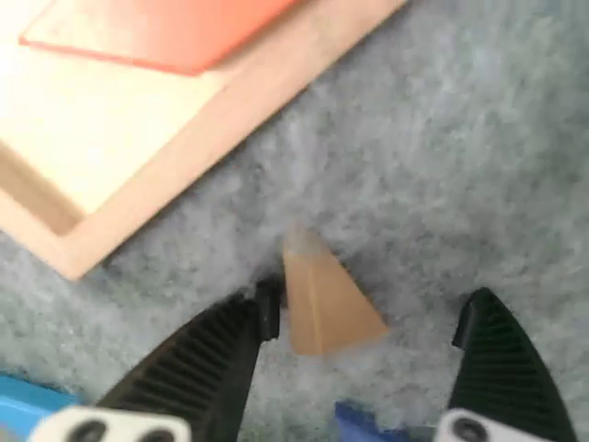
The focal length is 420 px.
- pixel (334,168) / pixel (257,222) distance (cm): 2.4
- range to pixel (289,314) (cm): 11.9
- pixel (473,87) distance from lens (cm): 8.8
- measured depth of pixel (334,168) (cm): 9.8
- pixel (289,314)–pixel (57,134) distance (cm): 7.4
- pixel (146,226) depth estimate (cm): 11.0
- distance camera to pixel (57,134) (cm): 9.8
